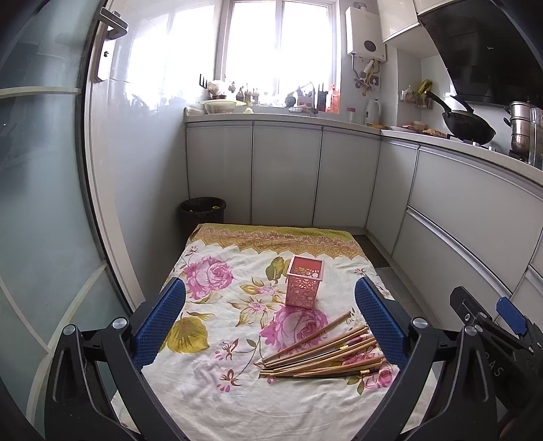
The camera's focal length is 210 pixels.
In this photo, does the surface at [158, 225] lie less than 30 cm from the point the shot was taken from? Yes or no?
no

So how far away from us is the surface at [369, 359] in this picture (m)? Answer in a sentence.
The surface at [369, 359] is at a depth of 0.315 m.

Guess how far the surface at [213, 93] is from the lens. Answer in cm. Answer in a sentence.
The camera sees the surface at [213, 93] at a depth of 145.2 cm.

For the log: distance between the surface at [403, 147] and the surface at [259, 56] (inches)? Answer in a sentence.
The Euclidean distance from the surface at [403, 147] to the surface at [259, 56] measures 57.4 in.

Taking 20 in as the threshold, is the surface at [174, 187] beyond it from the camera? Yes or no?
yes

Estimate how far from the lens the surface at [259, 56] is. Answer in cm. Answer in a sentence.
The camera is separated from the surface at [259, 56] by 144.9 cm.

